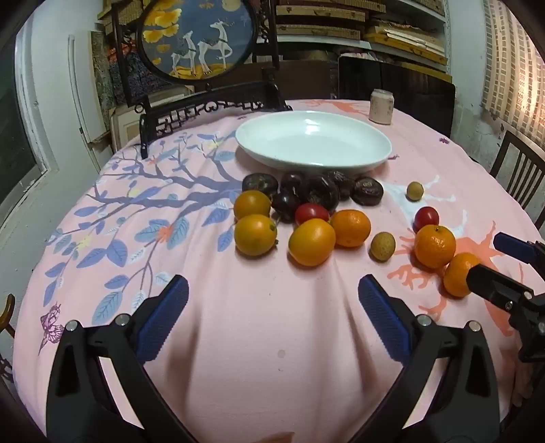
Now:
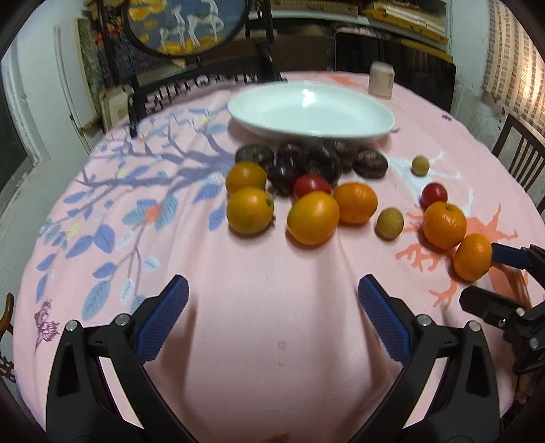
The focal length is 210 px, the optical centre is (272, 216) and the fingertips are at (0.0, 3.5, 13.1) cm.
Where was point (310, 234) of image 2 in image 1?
[309, 256]
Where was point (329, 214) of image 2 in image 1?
[326, 238]
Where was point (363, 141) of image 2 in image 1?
[361, 170]
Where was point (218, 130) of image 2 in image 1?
[226, 157]
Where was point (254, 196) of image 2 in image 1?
[259, 221]
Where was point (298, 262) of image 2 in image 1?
[297, 281]
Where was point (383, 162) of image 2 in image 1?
[379, 189]
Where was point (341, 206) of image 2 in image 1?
[337, 231]
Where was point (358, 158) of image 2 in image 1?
[355, 187]
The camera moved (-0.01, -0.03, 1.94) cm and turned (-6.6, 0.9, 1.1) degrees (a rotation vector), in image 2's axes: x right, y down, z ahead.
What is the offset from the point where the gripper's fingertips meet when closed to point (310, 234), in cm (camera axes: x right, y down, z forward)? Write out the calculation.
Match in image 1: (309, 256)
Lens distortion: small
With the camera's turn undone = (309, 256) rotated by (6.6, -0.9, -1.1) degrees = (306, 231)
Disparity in x = 306 − 310 = -4 px, too small to triangulate
Depth by eye ≈ 14.4 cm
Right of the camera = (x − centre x) × depth ÷ focal length = (310 − 272) × 14.4 ÷ 210 = 2.6 cm
Down from the camera = (y − centre y) × depth ÷ focal length = (234 − 216) × 14.4 ÷ 210 = 1.2 cm
Offset = (right, down, depth) − fingertips = (2.6, 1.2, 14.4) − (0.0, 3.5, 13.1) = (2.6, -2.3, 1.3) cm
If I closed now, would that point be between the fingertips? no
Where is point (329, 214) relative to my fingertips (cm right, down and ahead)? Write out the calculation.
Match in image 1: (326, 238)
Lens distortion: small
With the camera's turn undone = (326, 238) rotated by (6.6, -0.9, -1.1) degrees = (322, 213)
Disparity in x = 322 − 329 = -7 px, too small to triangulate
Depth by eye ≈ 14.3 cm
Right of the camera = (x − centre x) × depth ÷ focal length = (329 − 272) × 14.3 ÷ 210 = 3.9 cm
Down from the camera = (y − centre y) × depth ÷ focal length = (214 − 216) × 14.3 ÷ 210 = -0.1 cm
Offset = (right, down, depth) − fingertips = (3.9, -0.1, 14.3) − (0.0, 3.5, 13.1) = (3.9, -3.6, 1.2) cm
If I closed now, would that point be between the fingertips? no
